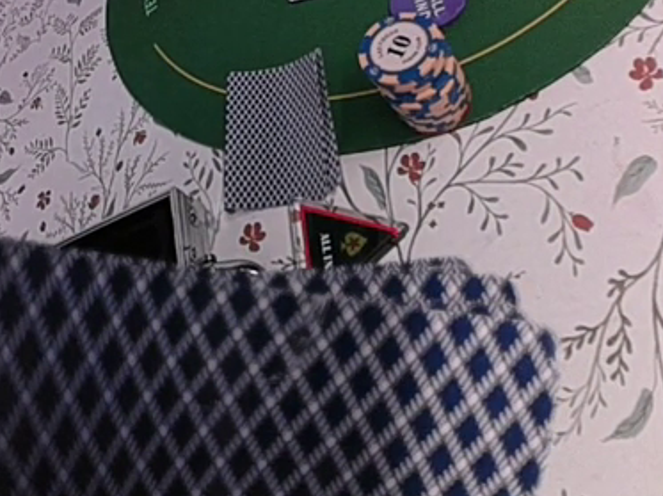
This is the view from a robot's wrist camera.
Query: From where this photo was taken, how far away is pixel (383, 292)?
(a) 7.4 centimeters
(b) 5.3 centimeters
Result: b
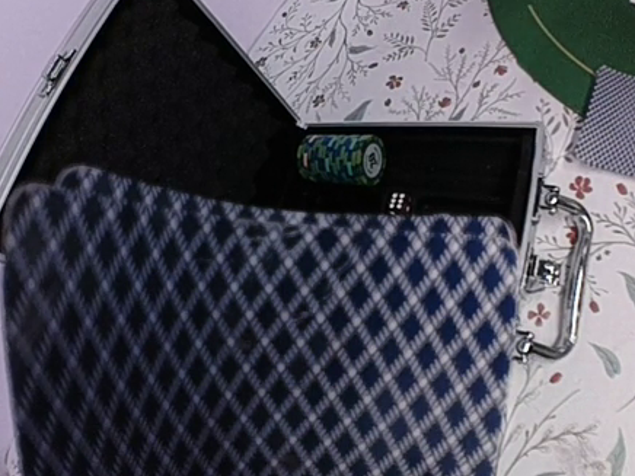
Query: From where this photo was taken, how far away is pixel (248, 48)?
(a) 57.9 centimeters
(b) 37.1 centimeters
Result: a
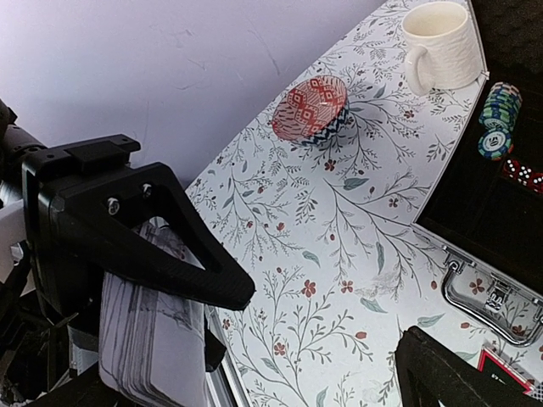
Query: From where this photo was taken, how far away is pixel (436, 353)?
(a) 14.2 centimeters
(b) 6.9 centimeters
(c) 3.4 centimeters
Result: b
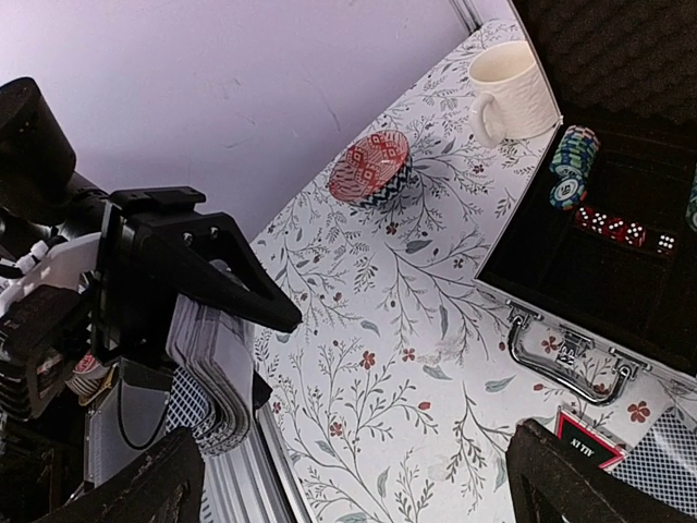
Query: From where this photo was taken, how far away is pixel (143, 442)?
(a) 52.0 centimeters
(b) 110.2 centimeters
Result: a
